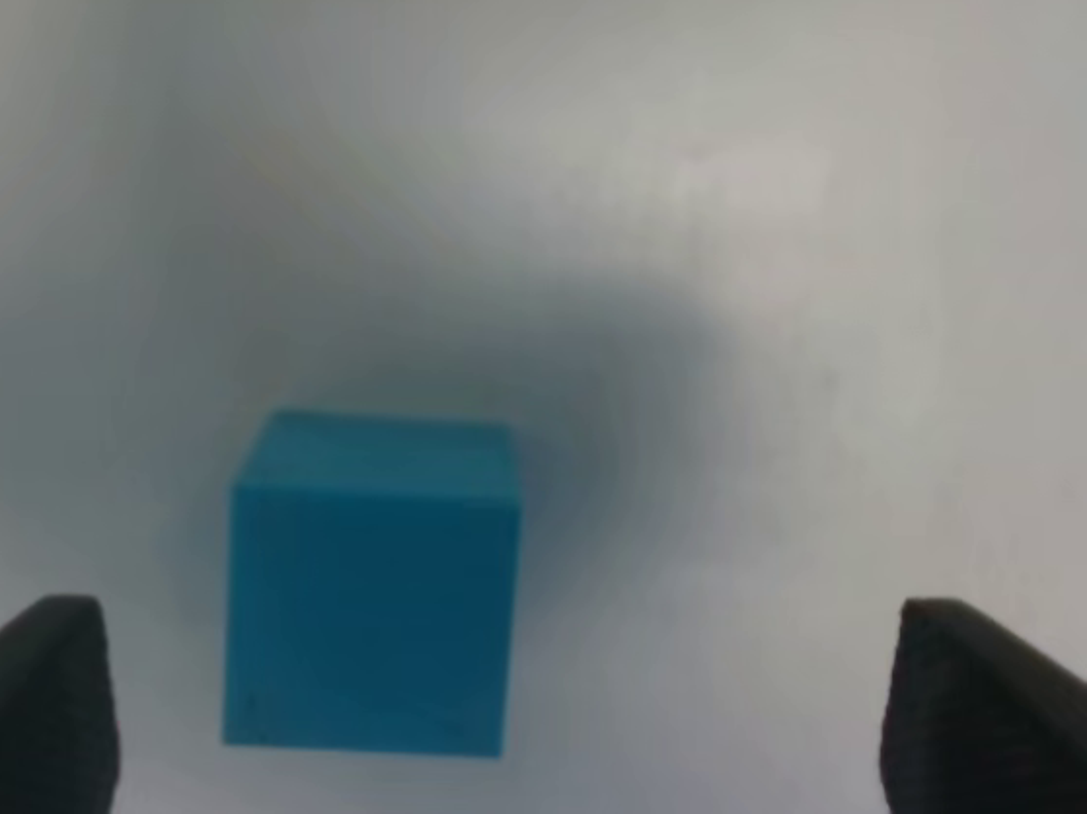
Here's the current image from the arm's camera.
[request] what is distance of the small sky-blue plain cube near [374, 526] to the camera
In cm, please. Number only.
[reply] 16.4
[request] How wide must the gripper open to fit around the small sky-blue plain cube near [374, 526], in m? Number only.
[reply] 0.040
